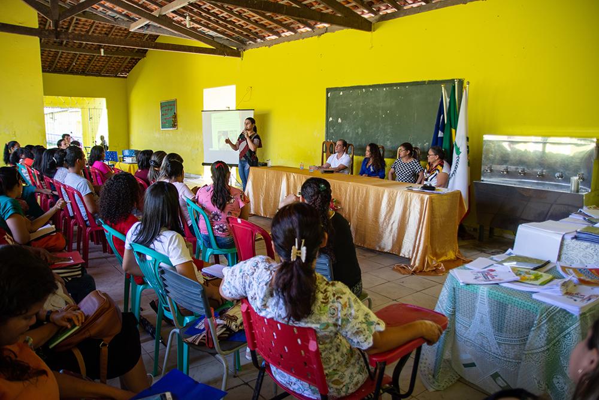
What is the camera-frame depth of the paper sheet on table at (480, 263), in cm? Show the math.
Opposite edges: (465, 266), (493, 260)
Actual span across the view ≈ 14.6 cm
Span in pixels = √((493 - 465)² + (266 - 260)²) = 29 px
Focal length ≈ 430 px
Depth = focal length × actual span / span in pixels = 430 × 14.6 / 29 = 216.5 cm
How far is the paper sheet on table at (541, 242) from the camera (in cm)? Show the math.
Opposite edges: (515, 236), (561, 245)
Actual span across the view ≈ 25.4 cm
Span in pixels = √((561 - 515)² + (245 - 236)²) = 47 px
Depth = focal length × actual span / span in pixels = 430 × 25.4 / 47 = 232.4 cm
